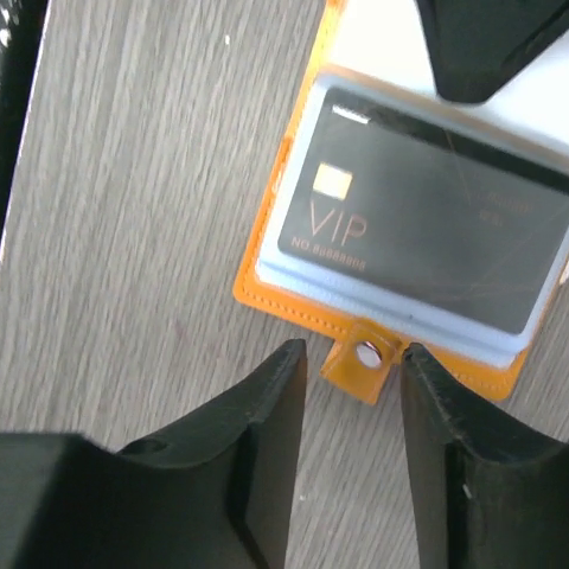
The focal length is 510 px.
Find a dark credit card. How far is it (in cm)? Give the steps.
Location: (427, 213)
Endpoints: (304, 167), (554, 261)
Span in the image = √((554 − 304)² + (261 − 167)²) = 267 px
True span ≈ 8.5 cm
Depth = focal length × true span / span in the image = 510 × 8.5 / 267 = 16.2 cm
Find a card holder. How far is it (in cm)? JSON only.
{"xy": [382, 263], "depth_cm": 16.7}
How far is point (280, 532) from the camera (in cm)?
10.4
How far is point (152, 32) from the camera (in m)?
0.164
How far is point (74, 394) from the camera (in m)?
0.194
